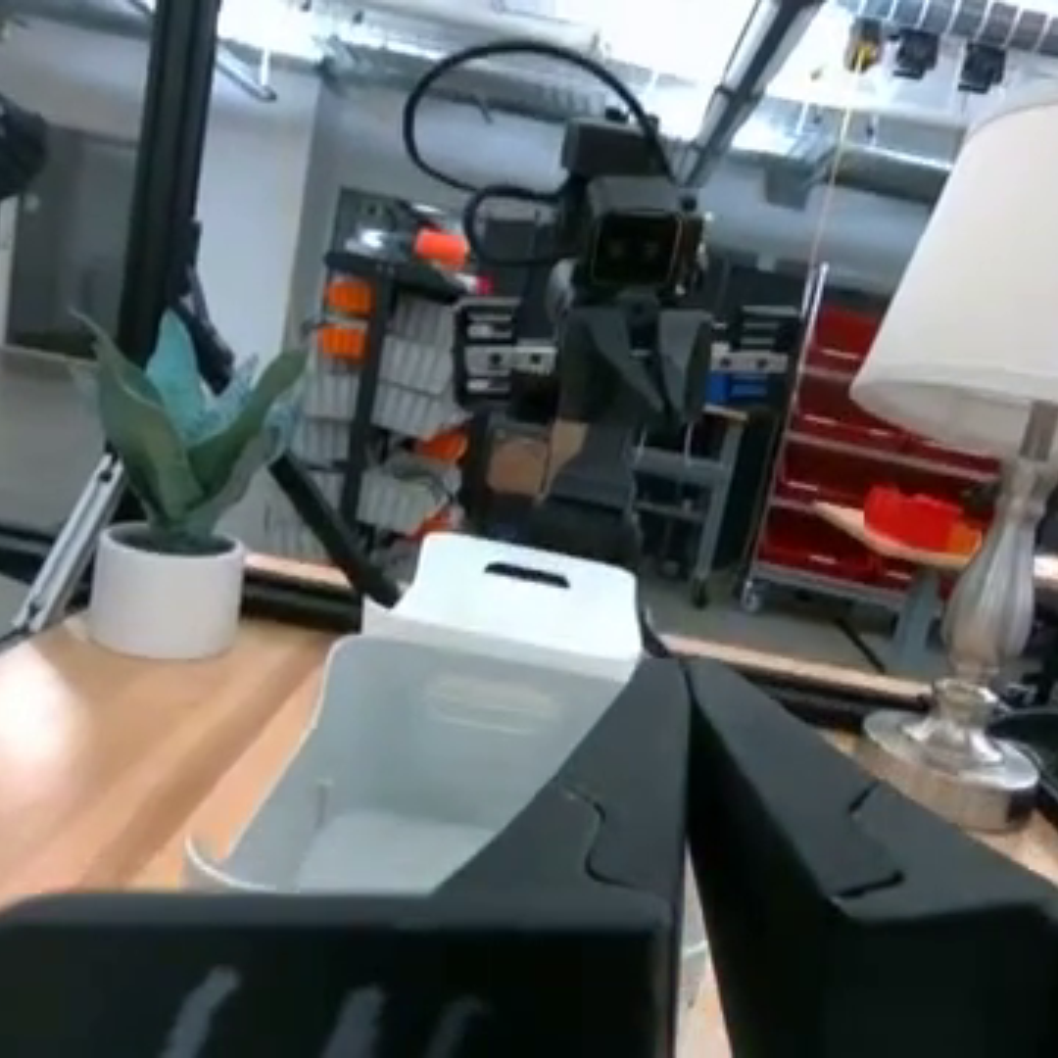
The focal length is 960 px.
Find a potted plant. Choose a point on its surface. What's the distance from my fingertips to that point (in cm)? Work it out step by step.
Where the fingertips would meet: at (681, 696), depth ≈ 10.9 cm
Potted plant: at (192, 439), depth ≈ 61.9 cm
Ahead = object depth - fingertip depth = 61.9 - 10.9 = 51.0 cm
Right of the fingertips ≈ -26.8 cm
Down from the fingertips ≈ -8.0 cm
Distance = sqrt(ahead^2 + right^2 + down^2) = sqrt(51.0^2 + (-26.8)^2 + (-8.0)^2) = 58.2 cm
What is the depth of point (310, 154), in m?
4.642
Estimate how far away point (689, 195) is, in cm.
47.6
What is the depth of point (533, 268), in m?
0.496
